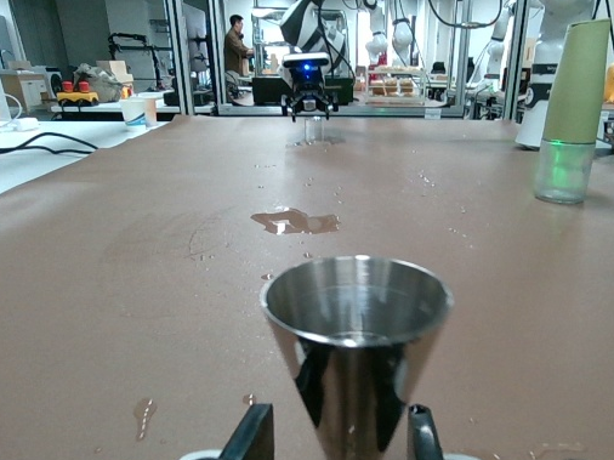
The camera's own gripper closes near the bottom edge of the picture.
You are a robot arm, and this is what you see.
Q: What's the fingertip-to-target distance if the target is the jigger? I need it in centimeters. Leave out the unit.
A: 5.1
